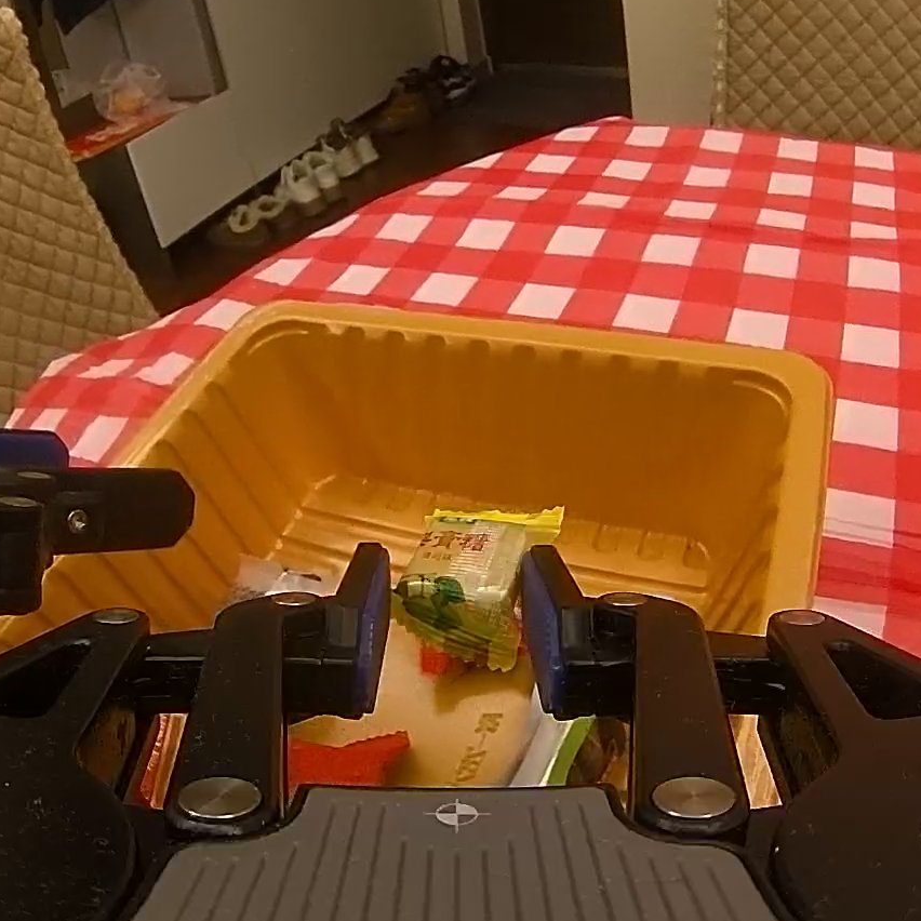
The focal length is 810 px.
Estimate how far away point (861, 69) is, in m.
0.957
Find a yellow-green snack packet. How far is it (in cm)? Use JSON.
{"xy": [454, 591], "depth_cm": 14.3}
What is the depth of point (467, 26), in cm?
311.2
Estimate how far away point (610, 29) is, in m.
2.911
